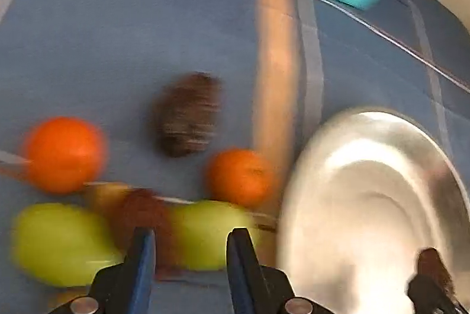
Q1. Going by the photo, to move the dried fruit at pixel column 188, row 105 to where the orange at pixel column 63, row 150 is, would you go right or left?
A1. left

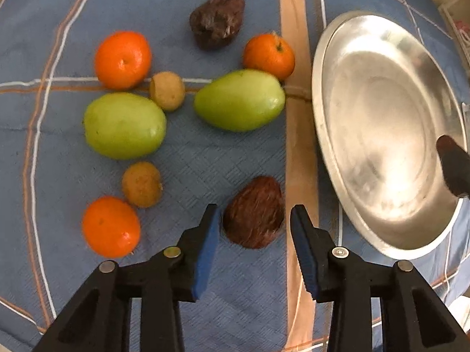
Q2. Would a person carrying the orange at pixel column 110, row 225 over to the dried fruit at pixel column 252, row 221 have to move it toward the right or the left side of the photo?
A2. right

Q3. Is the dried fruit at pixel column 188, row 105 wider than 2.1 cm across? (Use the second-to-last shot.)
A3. Yes.

